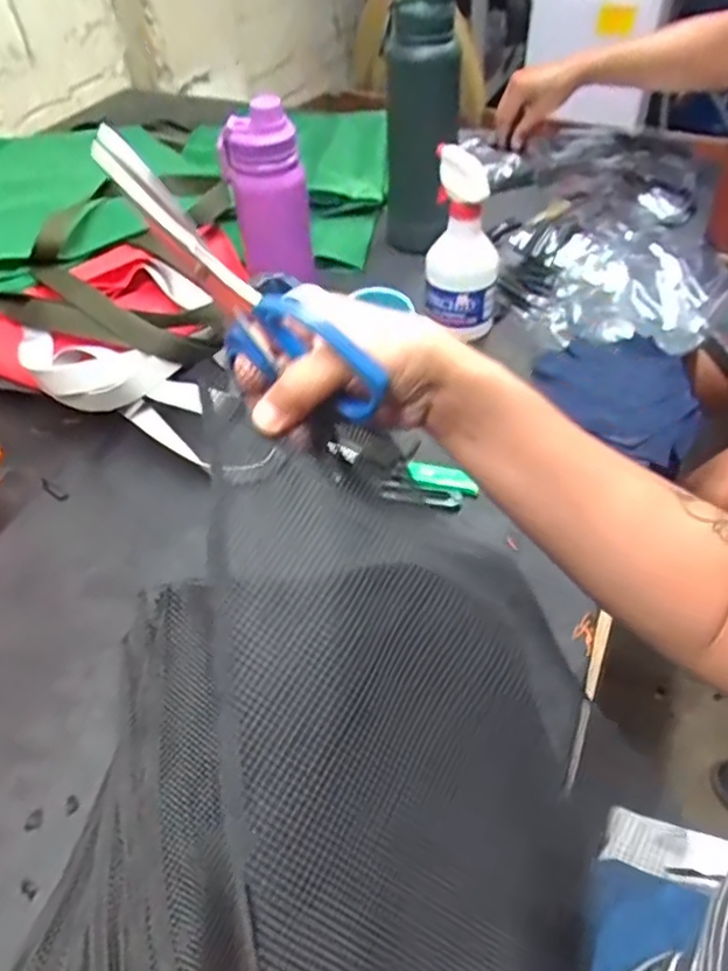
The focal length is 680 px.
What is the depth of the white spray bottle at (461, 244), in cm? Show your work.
Opposite edges: (472, 154), (454, 333)
Physical span across the view ≈ 19.2 cm
Span in pixels = √((472 - 454)² + (333 - 154)²) = 180 px
Distance = focal length × physical span / span in pixels = 680 × 19.2 / 180 = 72.5 cm
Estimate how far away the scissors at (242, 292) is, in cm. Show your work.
Opposite edges: (91, 157), (375, 411)
Physical span across the view ≈ 18.8 cm
Span in pixels = √((375 - 91)² + (411 - 157)²) = 381 px
Distance = focal length × physical span / span in pixels = 680 × 18.8 / 381 = 33.6 cm
